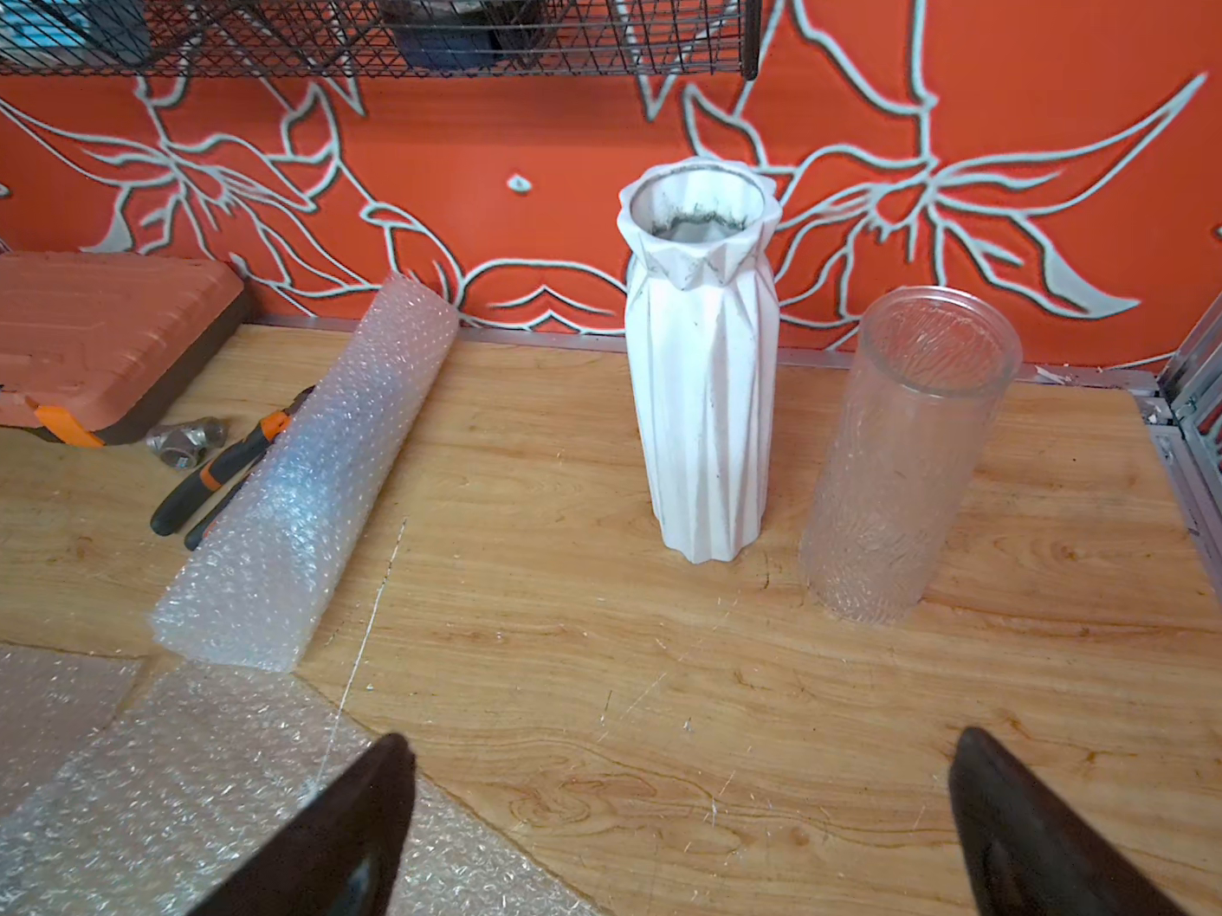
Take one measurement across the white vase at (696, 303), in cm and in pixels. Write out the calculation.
Actual size ≈ 23.9 cm
Endpoints: (689, 558), (701, 158)
Apparent size = √((701 - 689)² + (558 - 158)²) = 400 px
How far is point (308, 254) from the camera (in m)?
0.579
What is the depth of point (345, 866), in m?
0.077
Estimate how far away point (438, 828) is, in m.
0.324
